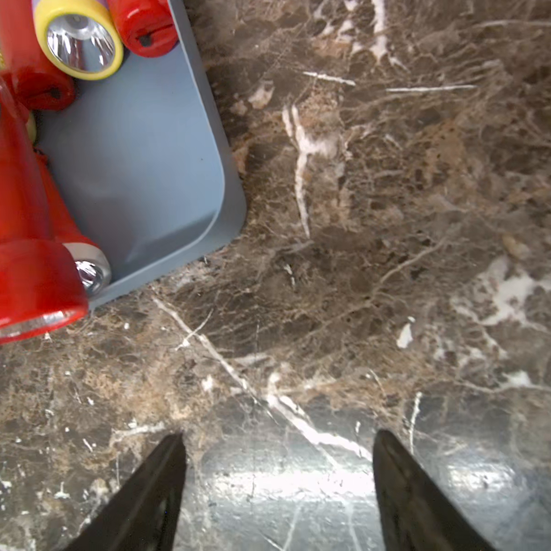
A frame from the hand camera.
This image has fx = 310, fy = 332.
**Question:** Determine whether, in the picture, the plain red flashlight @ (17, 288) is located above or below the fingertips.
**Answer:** In the picture, the plain red flashlight @ (17, 288) is above the fingertips.

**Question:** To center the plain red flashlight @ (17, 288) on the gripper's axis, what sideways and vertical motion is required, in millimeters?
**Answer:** Go 98 millimeters to the left and 31 millimeters up.

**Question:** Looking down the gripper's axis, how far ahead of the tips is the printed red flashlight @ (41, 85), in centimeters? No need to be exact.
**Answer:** The printed red flashlight @ (41, 85): 17 centimeters.

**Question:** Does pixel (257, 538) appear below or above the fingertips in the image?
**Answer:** Pixel (257, 538) appears below the fingertips in the image.

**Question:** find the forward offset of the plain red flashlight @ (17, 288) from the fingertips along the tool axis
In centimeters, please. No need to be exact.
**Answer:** 4 centimeters along the approach axis.

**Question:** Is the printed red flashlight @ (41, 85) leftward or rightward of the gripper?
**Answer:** Left, I think.

